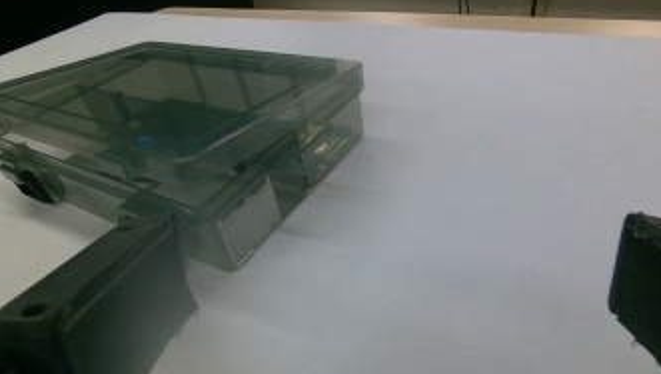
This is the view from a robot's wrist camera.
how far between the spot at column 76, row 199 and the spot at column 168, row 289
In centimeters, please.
Approximately 19.9 cm
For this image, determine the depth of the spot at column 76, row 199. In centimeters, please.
Approximately 25.0 cm
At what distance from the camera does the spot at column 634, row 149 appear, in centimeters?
Approximately 22.2 cm
